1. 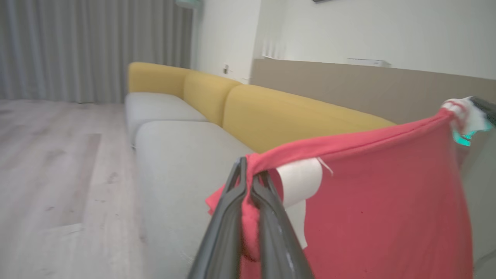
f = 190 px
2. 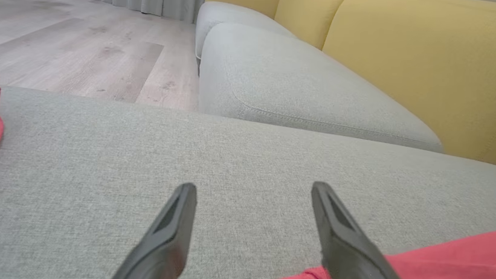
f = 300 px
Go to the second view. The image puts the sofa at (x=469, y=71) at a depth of 0.7 meters.
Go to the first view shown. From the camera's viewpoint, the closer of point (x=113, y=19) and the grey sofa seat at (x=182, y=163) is the grey sofa seat at (x=182, y=163).
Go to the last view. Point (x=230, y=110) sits 0.6 meters from the camera.
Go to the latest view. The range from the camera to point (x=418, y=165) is 0.4 meters.
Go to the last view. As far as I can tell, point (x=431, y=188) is 0.3 meters from the camera.
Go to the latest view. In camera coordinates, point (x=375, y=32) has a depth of 1.2 meters.
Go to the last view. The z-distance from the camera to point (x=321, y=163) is 0.3 meters.
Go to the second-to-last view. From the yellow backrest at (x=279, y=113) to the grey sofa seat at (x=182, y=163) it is 0.5 meters.
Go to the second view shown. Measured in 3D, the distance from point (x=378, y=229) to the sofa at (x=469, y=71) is 0.7 meters.
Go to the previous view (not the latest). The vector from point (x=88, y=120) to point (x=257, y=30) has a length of 2.0 meters.
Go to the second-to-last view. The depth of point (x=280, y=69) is 1.4 meters.
